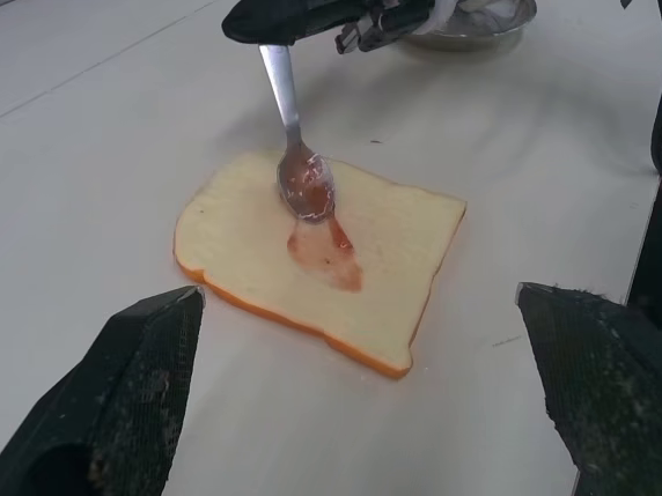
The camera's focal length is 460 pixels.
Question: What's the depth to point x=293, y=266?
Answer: 0.221 m

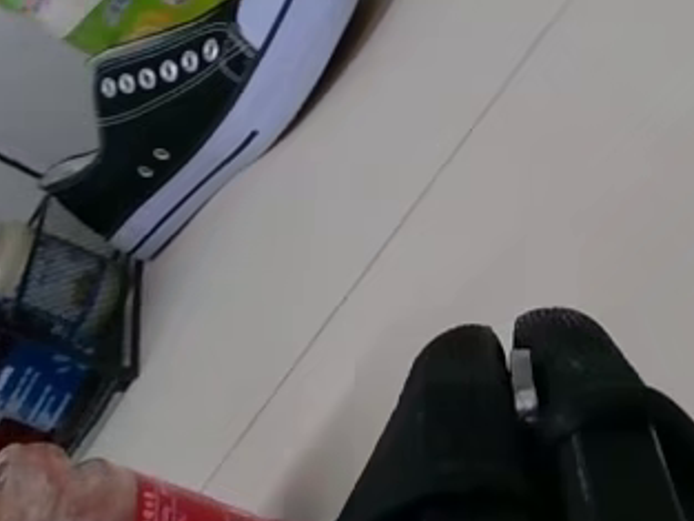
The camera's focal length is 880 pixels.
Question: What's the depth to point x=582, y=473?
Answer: 0.065 m

